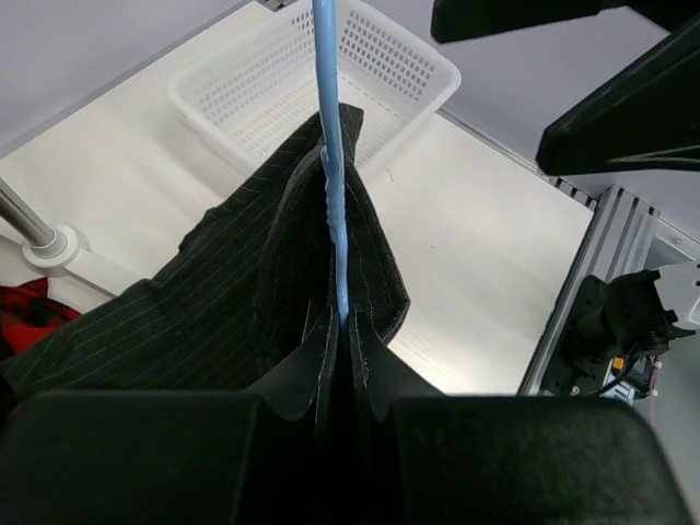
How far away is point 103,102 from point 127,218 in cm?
20.5

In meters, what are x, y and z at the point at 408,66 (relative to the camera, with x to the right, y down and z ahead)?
(0.089, -0.313, 0.662)

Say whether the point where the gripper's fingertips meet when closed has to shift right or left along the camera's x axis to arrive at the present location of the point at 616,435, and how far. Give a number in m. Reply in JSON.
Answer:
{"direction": "right", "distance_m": 0.022}

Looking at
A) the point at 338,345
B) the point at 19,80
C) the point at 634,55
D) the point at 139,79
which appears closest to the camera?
the point at 338,345

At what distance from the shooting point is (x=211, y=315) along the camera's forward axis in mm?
448

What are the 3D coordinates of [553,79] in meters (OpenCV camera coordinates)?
(0.314, -0.291, 0.656)

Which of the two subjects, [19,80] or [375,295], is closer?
[375,295]

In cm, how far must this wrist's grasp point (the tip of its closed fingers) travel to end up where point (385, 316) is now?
2.4

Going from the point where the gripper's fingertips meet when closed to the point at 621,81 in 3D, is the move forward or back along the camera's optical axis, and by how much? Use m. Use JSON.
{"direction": "back", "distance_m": 0.060}

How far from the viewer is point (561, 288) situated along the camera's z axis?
62.2cm

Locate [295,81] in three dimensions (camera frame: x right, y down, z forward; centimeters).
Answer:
(-9.0, -30.0, 68.9)

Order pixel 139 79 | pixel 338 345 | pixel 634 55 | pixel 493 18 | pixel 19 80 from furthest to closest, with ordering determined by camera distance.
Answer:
pixel 139 79 > pixel 634 55 > pixel 19 80 > pixel 493 18 > pixel 338 345

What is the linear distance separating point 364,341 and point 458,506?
0.08 m

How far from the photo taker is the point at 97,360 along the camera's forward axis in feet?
1.35

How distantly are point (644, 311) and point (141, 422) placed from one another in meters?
0.54

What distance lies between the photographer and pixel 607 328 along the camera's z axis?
0.52 meters

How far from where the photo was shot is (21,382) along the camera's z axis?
15.26 inches

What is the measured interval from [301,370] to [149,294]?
0.41 meters

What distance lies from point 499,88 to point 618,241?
1.045 feet

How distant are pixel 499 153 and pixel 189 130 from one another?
496mm

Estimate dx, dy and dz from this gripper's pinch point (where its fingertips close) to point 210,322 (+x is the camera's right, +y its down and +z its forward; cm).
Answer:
(-14.6, 3.9, 29.8)

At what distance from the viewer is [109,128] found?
1.938 ft

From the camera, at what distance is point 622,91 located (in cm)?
8.8

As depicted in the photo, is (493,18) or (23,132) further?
(23,132)

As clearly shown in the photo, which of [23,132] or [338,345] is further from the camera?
[23,132]

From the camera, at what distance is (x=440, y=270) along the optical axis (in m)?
0.59

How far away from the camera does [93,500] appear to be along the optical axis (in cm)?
3.0
